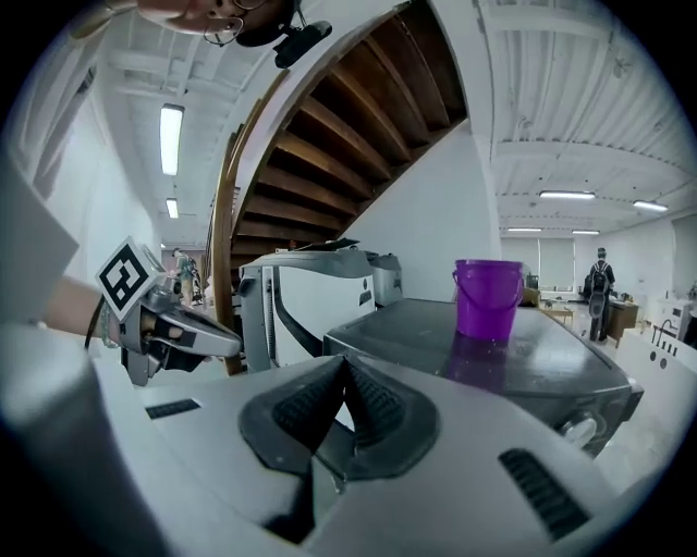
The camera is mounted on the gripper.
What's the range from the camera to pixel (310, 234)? 192 centimeters.
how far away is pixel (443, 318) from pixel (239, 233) 161 centimeters.
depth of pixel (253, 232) 139 centimeters.
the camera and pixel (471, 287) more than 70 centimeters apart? No.
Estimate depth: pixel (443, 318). 46 centimeters.
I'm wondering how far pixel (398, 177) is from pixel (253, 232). 157 centimeters.
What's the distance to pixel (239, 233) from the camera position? 128 centimeters.
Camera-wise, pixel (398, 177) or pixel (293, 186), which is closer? Pixel (293, 186).
